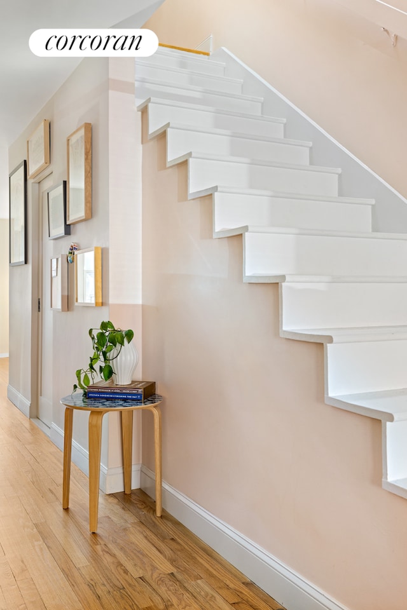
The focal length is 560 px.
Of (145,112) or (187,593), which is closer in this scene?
(187,593)

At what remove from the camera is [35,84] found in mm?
3617

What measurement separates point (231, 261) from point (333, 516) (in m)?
0.93

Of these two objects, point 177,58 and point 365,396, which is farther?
point 177,58

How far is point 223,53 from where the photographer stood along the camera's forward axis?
3770mm

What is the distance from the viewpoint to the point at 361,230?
8.39 feet

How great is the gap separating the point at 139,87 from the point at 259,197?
3.49 ft

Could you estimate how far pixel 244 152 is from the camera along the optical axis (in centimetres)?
280

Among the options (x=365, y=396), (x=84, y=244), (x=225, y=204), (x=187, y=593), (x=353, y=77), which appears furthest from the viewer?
(x=84, y=244)

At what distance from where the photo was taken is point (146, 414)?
9.21 feet

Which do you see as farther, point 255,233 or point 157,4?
point 157,4

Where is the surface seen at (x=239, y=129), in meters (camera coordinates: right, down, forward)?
(0.20, -0.97, 3.11)

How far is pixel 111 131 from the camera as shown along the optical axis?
2.78 metres

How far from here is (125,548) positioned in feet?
7.06

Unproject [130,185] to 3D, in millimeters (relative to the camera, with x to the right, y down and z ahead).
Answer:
(-367, -599, 2824)

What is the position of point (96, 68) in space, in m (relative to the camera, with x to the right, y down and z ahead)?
(-0.56, -1.24, 2.96)

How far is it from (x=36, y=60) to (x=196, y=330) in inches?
78.2

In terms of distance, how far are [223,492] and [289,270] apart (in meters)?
0.87

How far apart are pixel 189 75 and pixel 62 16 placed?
35.5 inches

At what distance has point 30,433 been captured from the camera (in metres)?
3.98

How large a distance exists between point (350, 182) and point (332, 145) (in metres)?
0.24

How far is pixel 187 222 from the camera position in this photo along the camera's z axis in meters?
2.41

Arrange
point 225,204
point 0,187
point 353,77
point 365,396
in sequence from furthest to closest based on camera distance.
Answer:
point 0,187, point 353,77, point 225,204, point 365,396
